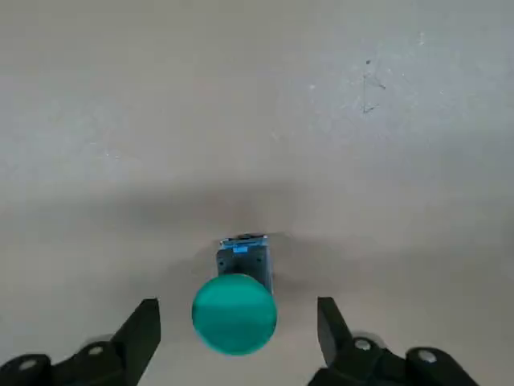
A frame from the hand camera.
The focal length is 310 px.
Prompt: Say whether the green button at <234, 313> is less than 0.8 centimeters from the pincer tips. Return a boolean.
Response: false

